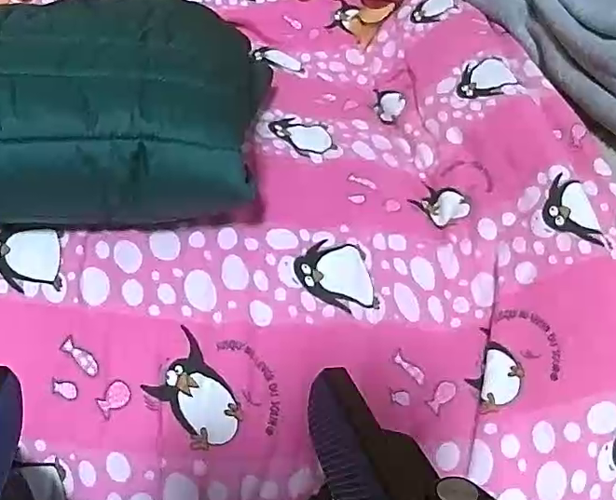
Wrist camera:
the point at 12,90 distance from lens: 276 mm
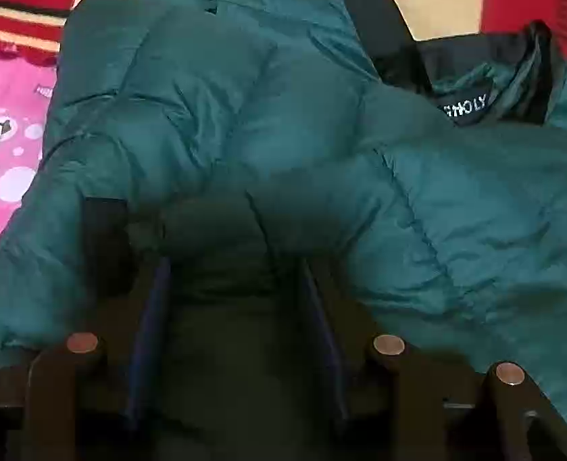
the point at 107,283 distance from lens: 104 mm
